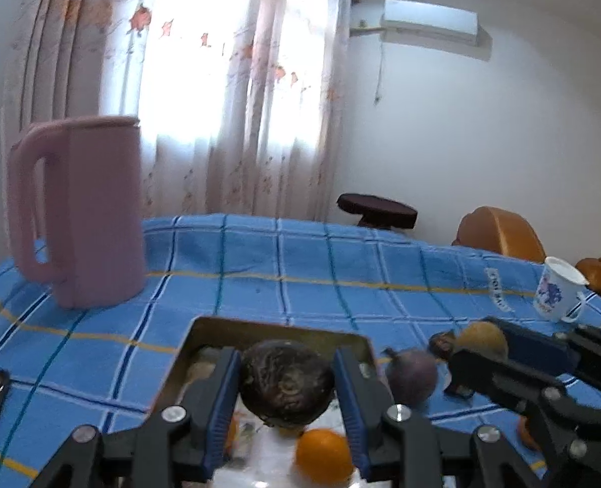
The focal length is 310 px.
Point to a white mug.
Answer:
(557, 289)

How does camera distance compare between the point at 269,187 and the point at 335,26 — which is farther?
the point at 335,26

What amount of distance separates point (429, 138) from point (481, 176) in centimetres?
53.9

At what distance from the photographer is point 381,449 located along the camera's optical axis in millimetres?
64

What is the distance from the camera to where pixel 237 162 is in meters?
1.402

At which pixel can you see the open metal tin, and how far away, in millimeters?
(276, 329), 244 millimeters

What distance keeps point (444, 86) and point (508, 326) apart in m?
2.697

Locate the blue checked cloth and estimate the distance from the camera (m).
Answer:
[321,261], 0.442 m

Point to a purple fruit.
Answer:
(411, 377)

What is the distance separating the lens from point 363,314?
366mm

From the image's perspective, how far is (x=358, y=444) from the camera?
6.9 cm

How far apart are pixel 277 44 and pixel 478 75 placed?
174.1cm

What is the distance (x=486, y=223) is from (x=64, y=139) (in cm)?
180.3

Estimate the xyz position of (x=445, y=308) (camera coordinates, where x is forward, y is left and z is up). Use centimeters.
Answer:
(40.5, -21.3, -8.9)

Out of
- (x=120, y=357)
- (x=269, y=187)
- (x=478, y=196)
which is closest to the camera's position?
(x=120, y=357)

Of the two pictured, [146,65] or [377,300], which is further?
[146,65]

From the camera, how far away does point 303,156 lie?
2.158 metres

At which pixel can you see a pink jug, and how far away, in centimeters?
(80, 211), 25.7 centimeters

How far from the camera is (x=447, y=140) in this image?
2.268 metres

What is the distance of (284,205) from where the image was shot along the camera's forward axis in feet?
6.857

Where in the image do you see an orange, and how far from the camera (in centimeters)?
[324, 456], 14.6 centimeters

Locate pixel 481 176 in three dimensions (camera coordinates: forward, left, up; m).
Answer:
(2.215, -1.508, 0.599)

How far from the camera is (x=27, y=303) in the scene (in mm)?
251
